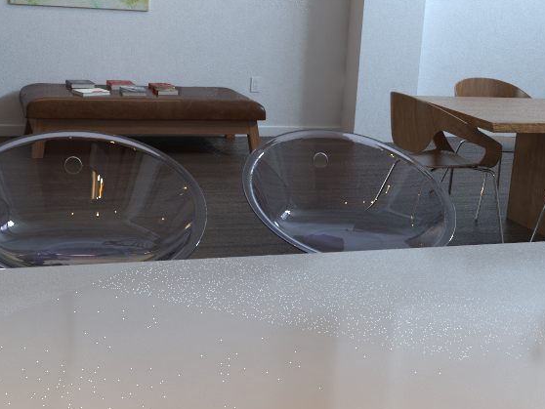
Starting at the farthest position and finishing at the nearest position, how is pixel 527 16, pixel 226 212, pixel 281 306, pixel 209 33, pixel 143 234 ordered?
pixel 527 16 > pixel 209 33 > pixel 226 212 > pixel 143 234 > pixel 281 306

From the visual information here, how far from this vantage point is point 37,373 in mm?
1183

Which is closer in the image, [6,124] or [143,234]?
[143,234]

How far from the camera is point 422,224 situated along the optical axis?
2153 mm

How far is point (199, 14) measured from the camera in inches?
289

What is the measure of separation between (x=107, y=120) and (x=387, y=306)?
5.25m

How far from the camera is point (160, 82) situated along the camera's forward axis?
740 cm

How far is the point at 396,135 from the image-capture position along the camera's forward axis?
15.8ft

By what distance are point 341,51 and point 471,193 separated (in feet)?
7.61

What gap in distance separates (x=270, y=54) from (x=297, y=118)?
2.13 feet

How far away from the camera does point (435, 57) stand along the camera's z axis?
321 inches

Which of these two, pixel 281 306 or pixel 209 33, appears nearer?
pixel 281 306

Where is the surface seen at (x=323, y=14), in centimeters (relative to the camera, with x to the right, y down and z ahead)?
(46, -171, 769)

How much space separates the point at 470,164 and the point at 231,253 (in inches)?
55.4

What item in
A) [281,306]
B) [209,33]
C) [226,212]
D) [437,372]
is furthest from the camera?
[209,33]

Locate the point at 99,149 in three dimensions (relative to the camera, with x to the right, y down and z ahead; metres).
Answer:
(-0.41, -0.13, 2.05)

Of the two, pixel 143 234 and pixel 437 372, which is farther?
pixel 143 234

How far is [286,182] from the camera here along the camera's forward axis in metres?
2.21

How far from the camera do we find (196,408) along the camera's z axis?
111 cm

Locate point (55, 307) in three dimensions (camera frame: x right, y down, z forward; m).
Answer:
(-0.35, 0.16, 1.41)

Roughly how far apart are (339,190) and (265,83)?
5517 mm

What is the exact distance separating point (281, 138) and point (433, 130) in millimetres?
2500

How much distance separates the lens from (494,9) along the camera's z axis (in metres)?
8.21
